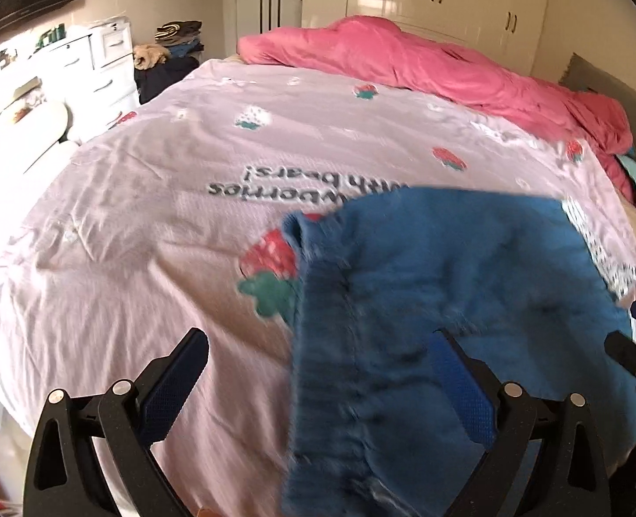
Estimate the true distance between the crumpled pink duvet near (426,66) and the spot at (121,282). 822 mm
What's the depth of the pale pink bedsheet near (141,250) in this frame? 203 mm
Next, the distance between the pale pink bedsheet near (141,250) and the spot at (445,111). 593 mm
Please identify which of the spot at (285,277) and the crumpled pink duvet near (426,66) is nearest the camera. The spot at (285,277)
How much distance lies between the spot at (443,405) and the spot at (117,85), point to point? 1559 mm
quick q: the spot at (117,85) under 400 mm from the cam? No
Not the pixel distance, the real one: how far is the spot at (285,277) from the spot at (185,124)? 317 mm
